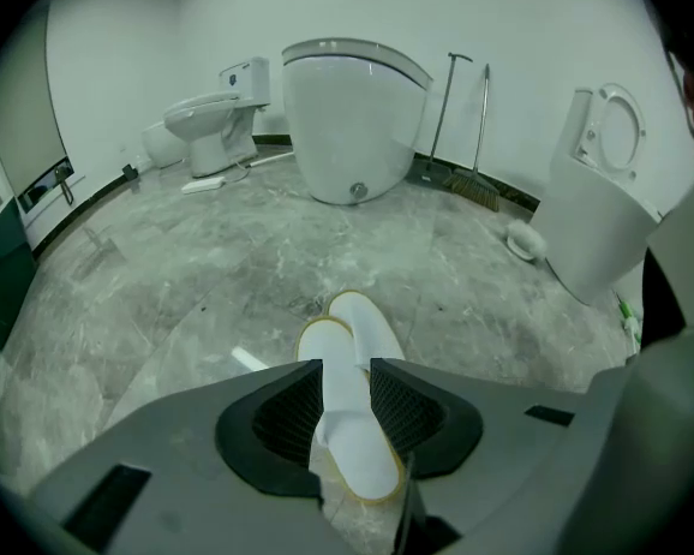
(1) Camera-to-spot at <213, 202> range (millimeters)? Number only.
Solution: 580
(2) Does the gap between the lens and the spot at <269, 294> exceed 200 mm?
Solution: Yes.
(3) I'd like to know which is nearer the camera: the spot at <461, 206> or the spot at <480, 347>.
Solution: spot at <480, 347>
(4) Along the viewing direction, how far away is the spot at <406, 272> (millimeters)? Number only.
Solution: 399
(5) i need the depth for the spot at <413, 318>
(Unit: millimeters) Number only.
Solution: 323
(6) what is distance of the spot at <509, 330> to the camera
(Unit: millimeters) Number only.
Solution: 306
